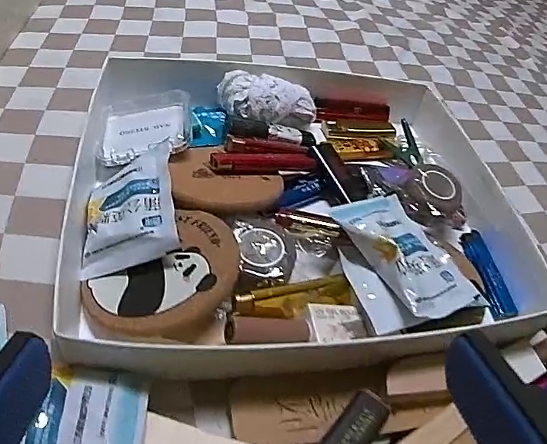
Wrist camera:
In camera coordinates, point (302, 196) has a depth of 35.2 cm.
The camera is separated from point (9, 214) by 29.3 cm.
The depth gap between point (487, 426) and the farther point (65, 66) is 34.6 cm.
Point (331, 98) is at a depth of 44.1 cm.
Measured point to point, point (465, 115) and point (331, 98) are 19.2 cm apart.
